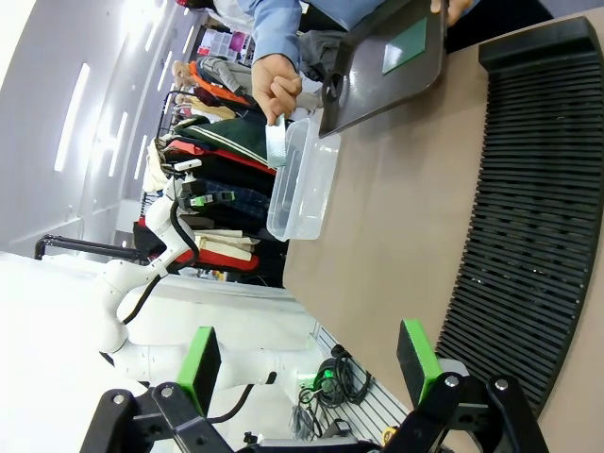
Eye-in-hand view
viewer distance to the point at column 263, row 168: 199.3 cm
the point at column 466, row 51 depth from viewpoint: 46.1 cm
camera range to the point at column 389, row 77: 57.3 cm
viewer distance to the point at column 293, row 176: 99.0 cm
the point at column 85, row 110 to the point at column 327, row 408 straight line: 380.3 cm
